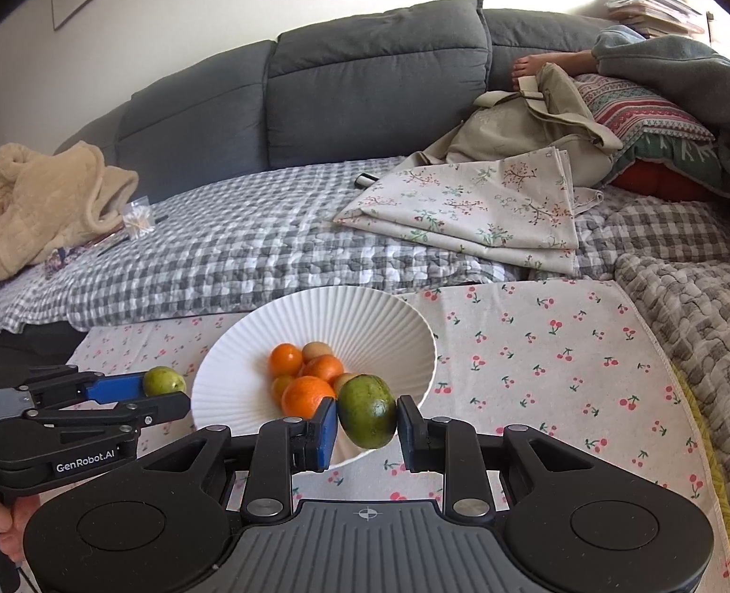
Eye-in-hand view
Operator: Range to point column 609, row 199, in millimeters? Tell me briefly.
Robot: Its depth is about 406 millimetres.
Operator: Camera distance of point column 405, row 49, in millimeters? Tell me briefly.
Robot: Roughly 698 millimetres.
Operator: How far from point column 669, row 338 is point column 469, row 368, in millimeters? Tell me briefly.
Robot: approx 202 millimetres
